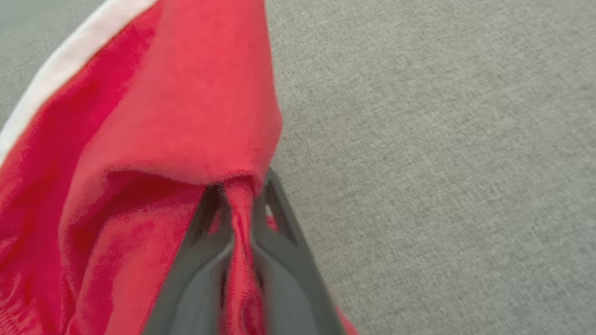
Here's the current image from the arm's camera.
what depth is the point at 293,68 at
Measure in millimeters.

236

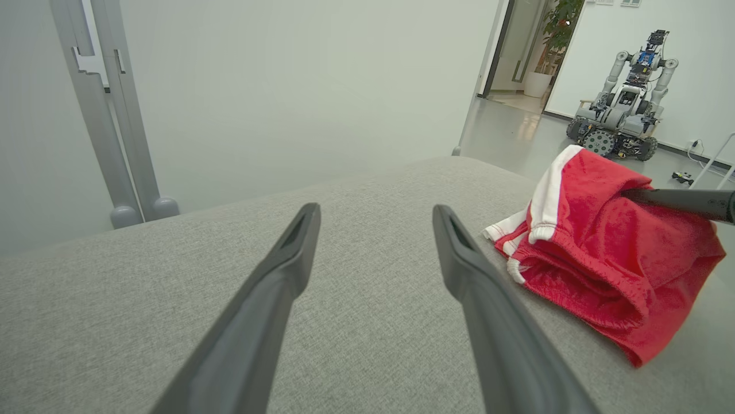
what depth is the point at 630,315 at
Measure in millimeters.

208

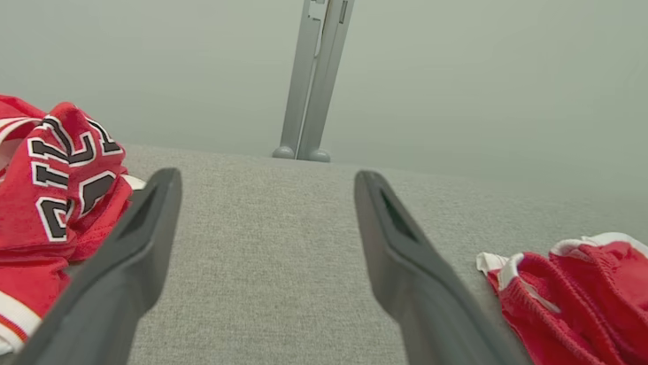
what depth is the point at 478,251 at
Measure in millimeters.

374

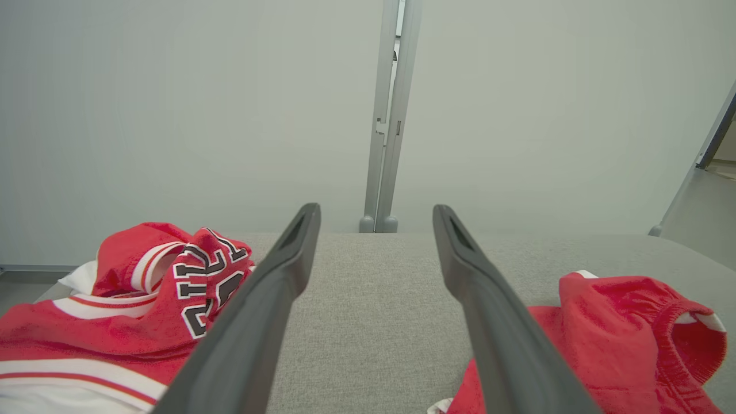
what depth is the point at 637,85 at
Measure in millimeters.

705

